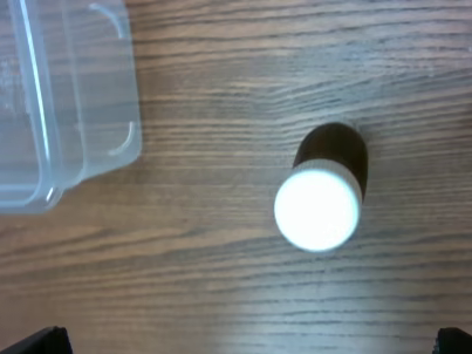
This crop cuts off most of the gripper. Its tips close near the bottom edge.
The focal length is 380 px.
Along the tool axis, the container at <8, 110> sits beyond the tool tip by 22.5 centimeters.
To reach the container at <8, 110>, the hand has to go left.
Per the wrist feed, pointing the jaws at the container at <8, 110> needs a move up.
